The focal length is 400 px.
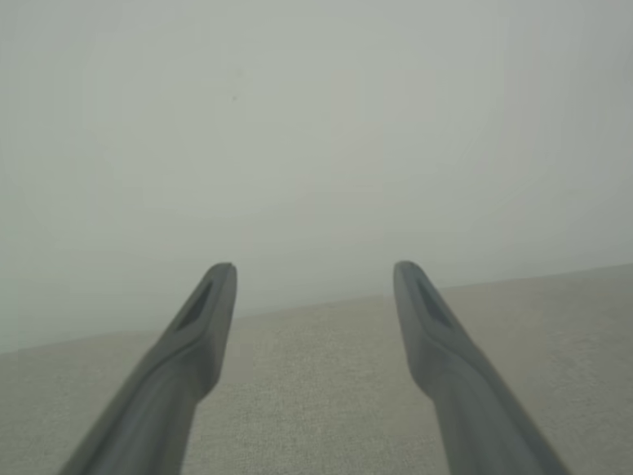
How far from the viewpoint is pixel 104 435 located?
62mm

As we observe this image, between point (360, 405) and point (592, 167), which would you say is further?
point (592, 167)

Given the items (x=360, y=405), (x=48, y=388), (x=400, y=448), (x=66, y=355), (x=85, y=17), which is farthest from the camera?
(x=85, y=17)

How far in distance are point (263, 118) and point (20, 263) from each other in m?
0.403

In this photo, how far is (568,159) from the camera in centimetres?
64.1

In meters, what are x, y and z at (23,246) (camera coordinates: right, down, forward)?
(-0.414, 0.012, 0.566)

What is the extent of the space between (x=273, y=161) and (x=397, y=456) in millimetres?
422

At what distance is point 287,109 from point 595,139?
19.97 inches

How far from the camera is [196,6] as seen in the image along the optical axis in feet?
1.661

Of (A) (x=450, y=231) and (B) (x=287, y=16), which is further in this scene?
(A) (x=450, y=231)

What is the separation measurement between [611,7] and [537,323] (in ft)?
1.719

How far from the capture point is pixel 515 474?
5.4cm

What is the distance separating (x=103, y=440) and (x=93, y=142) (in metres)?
0.565

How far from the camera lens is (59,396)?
0.357 metres

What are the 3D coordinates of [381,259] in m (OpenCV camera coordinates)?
(0.106, 0.035, 0.649)

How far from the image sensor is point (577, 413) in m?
0.279

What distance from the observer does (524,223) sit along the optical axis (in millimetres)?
667

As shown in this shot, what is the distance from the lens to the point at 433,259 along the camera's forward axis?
663 millimetres

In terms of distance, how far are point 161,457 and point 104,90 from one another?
56.4 centimetres

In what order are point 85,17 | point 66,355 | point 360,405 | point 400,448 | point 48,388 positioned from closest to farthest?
point 400,448 → point 360,405 → point 48,388 → point 66,355 → point 85,17

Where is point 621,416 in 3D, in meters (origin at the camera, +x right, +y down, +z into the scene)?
(0.221, 0.130, 0.272)

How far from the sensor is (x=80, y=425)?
0.318 metres

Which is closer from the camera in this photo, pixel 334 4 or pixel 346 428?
pixel 346 428
